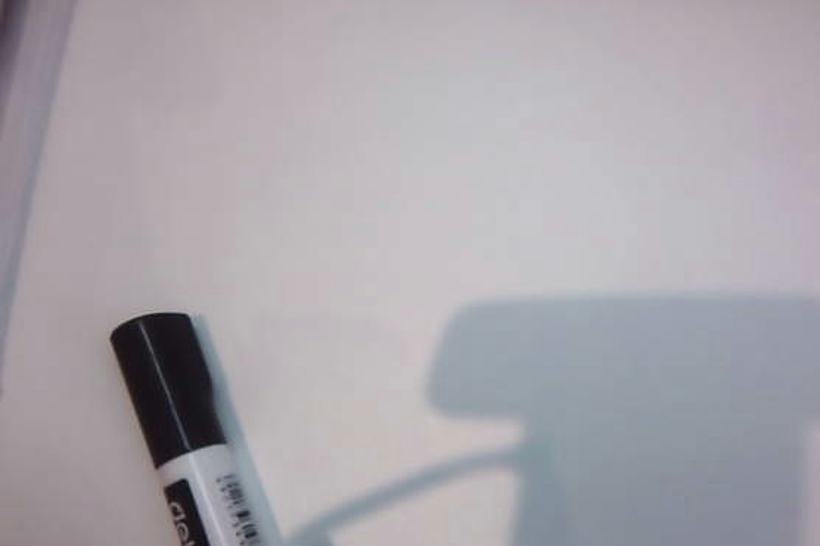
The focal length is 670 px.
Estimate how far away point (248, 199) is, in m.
0.154
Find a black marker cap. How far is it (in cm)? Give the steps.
Pixel: (157, 347)
Endpoints: (146, 316), (192, 449)
Size in the image = sqrt((192 - 146)^2 + (449 - 316)^2) = 141 px
Real size: about 3.0 cm
Depth = focal length * real size / size in the image = 670 * 3.0 / 141 = 14.3 cm
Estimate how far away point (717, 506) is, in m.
0.126
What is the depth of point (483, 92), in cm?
14.8
